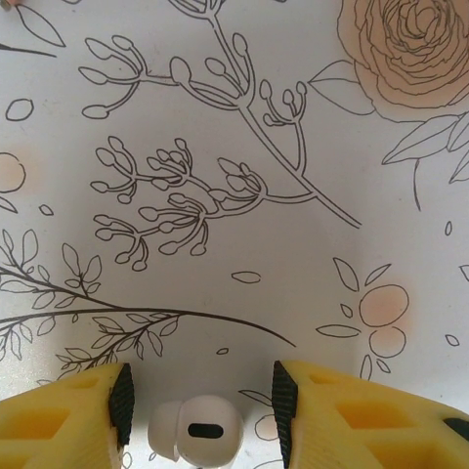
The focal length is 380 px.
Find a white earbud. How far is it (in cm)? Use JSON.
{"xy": [194, 430], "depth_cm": 8.5}
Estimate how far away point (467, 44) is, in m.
0.083
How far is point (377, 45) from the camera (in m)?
0.081
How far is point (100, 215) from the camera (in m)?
0.085
